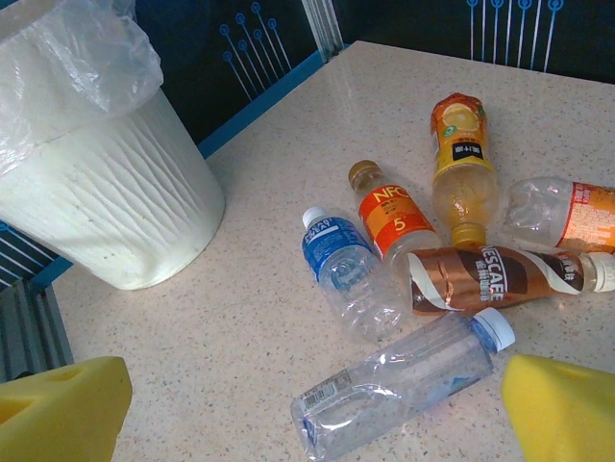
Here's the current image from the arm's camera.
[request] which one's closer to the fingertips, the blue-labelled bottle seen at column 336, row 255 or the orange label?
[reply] blue-labelled bottle
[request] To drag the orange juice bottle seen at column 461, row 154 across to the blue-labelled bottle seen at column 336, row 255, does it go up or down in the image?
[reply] down
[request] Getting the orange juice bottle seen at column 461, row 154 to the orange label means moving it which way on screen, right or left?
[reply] right
